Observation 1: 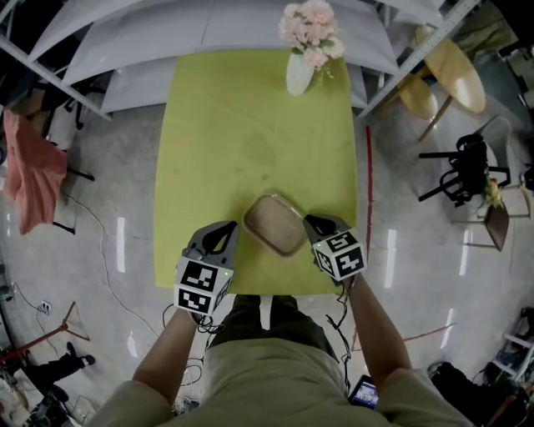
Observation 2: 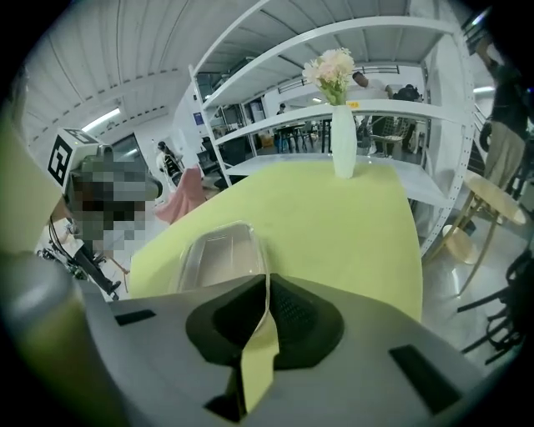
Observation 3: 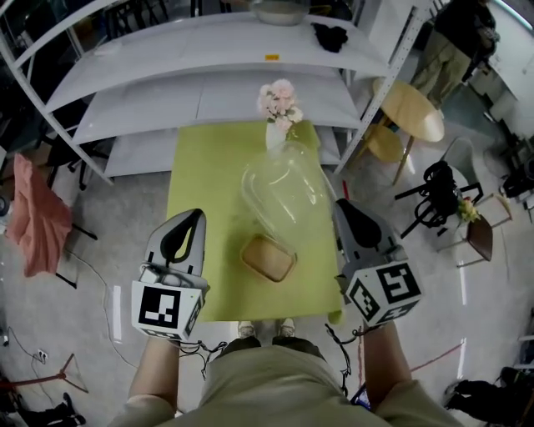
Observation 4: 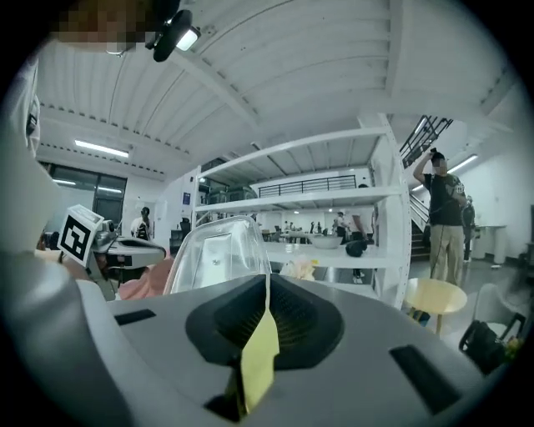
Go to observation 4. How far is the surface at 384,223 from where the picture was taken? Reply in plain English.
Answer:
35.8 inches, roughly.
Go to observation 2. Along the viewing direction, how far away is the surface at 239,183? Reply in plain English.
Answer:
It's roughly 22.1 inches from the lens.
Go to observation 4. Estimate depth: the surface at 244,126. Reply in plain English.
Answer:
Estimated at 75.6 inches.
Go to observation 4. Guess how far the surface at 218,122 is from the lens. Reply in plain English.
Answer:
Depth: 69.4 inches.
